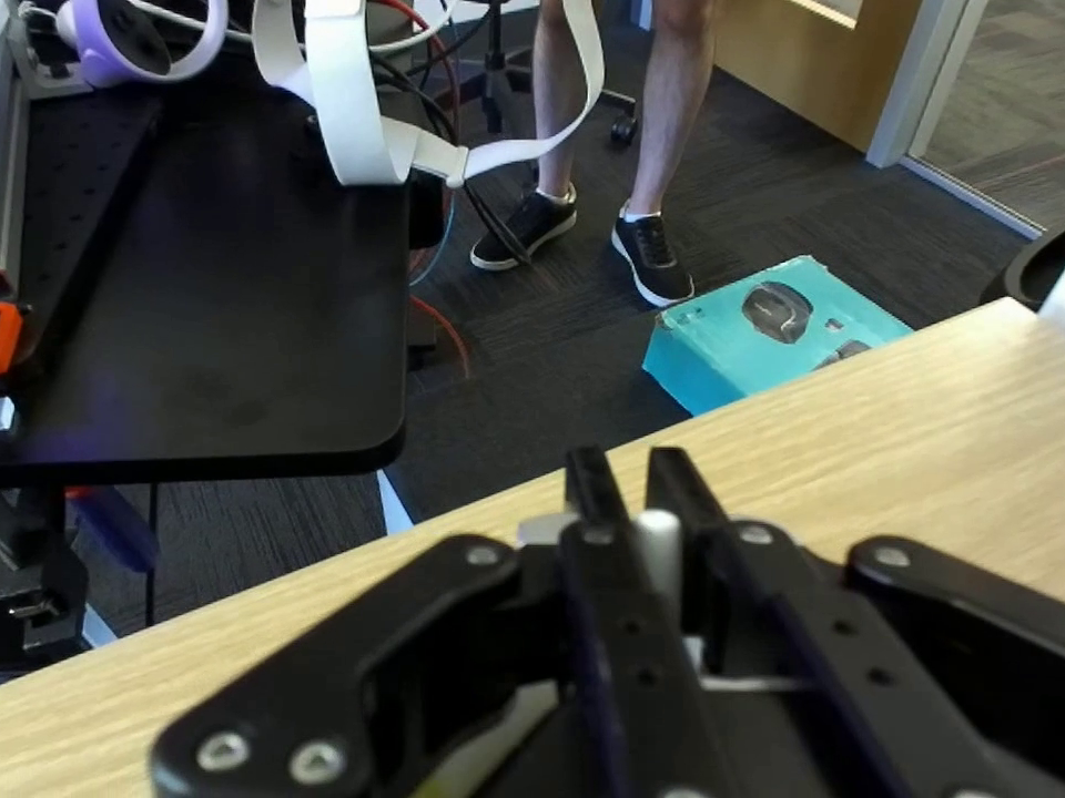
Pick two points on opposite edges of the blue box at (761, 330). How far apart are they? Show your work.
Actual size ≈ 17.8 cm
Edges: (650, 373), (860, 293)
Apparent size = √((860 − 650)² + (373 − 293)²) = 225 px
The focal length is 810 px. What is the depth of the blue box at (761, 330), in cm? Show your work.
Distance from the camera = focal length × actual size ÷ apparent size = 810 × 17.8 ÷ 225 = 64.1 cm
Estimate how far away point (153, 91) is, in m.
0.517
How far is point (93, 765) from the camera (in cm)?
24.3
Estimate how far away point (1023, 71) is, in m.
2.211
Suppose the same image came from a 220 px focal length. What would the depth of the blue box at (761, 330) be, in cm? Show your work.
Distance from the camera = focal length × actual size ÷ apparent size = 220 × 17.8 ÷ 225 = 17.4 cm
